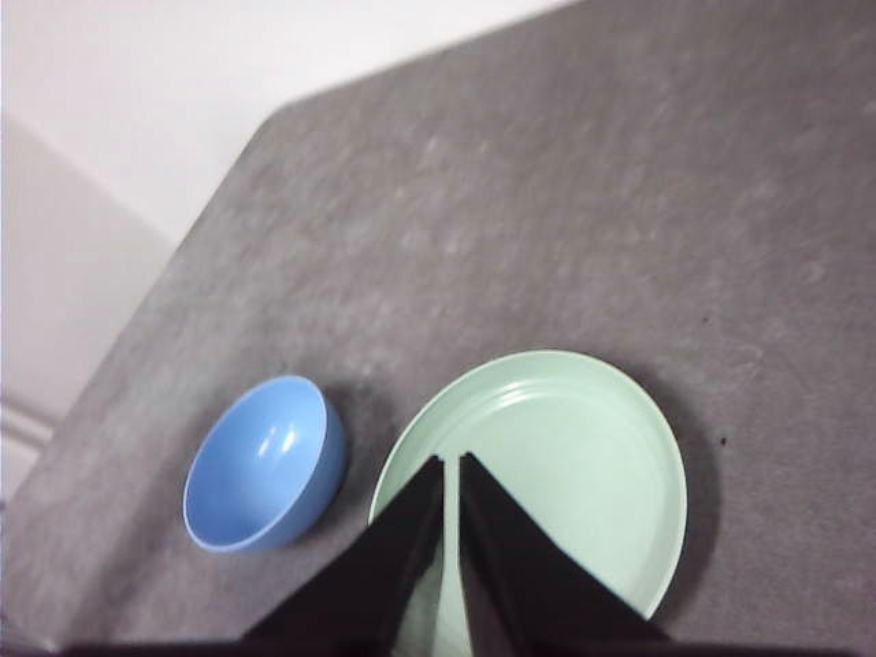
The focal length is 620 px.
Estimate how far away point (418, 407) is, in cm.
47.1
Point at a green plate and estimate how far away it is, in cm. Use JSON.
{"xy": [574, 452], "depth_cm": 37.9}
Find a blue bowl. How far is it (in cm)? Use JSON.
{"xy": [262, 463], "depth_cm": 50.6}
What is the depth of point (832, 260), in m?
0.36
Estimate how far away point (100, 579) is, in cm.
55.7
